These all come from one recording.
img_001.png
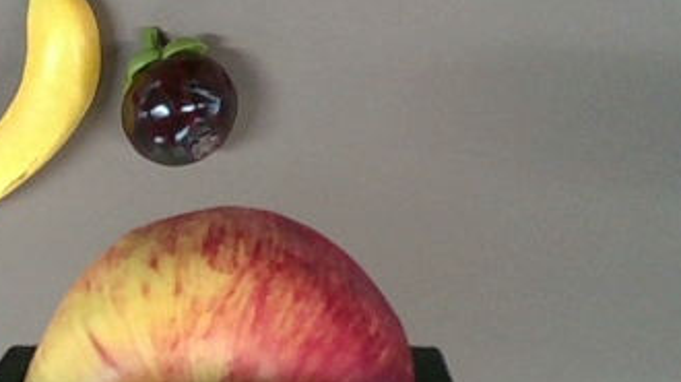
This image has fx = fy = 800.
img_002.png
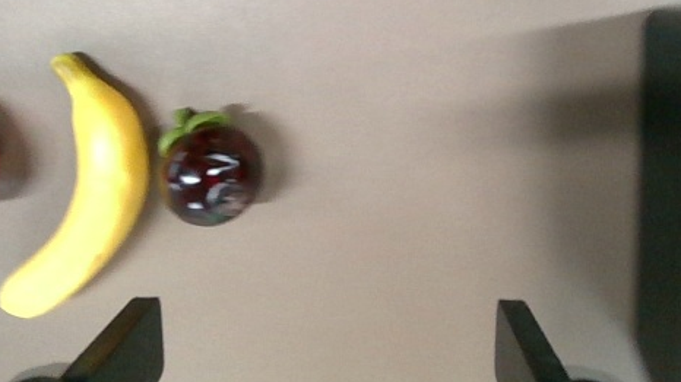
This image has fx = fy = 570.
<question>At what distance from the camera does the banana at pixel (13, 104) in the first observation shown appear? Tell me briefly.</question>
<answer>Around 0.433 m.</answer>
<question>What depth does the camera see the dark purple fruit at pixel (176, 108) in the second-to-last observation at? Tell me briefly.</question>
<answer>Roughly 0.401 m from the viewpoint.</answer>
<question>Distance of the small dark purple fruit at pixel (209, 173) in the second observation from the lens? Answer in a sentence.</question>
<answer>I'd estimate 0.315 m.</answer>
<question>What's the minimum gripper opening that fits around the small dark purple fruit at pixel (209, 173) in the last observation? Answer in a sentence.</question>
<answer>It measures about 0.057 m.</answer>
